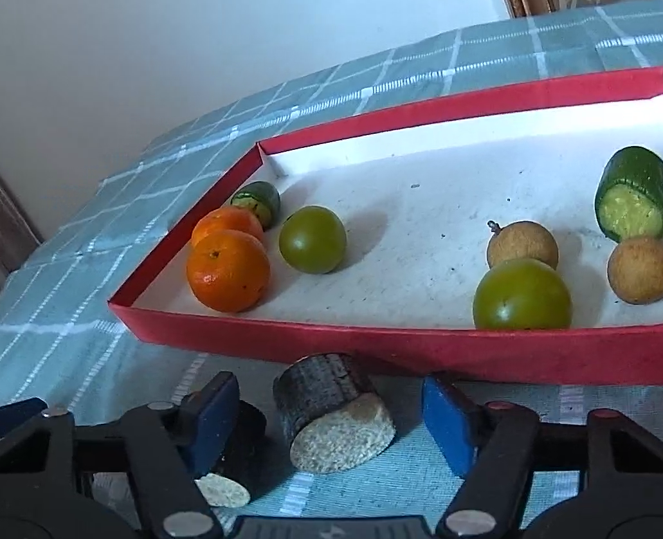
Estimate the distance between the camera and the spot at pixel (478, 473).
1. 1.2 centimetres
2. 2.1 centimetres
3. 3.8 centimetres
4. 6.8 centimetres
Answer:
4
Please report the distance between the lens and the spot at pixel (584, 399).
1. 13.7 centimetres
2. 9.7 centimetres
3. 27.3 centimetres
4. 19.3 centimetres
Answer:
1
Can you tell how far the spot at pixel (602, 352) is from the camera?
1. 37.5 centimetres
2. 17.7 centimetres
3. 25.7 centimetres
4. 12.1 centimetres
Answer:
4
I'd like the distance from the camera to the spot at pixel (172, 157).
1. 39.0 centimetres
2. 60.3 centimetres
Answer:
2
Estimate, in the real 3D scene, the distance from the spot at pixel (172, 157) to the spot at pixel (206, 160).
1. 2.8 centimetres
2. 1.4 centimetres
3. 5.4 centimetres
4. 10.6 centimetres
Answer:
4
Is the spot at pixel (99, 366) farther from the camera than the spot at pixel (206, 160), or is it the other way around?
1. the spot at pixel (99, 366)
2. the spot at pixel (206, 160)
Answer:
2
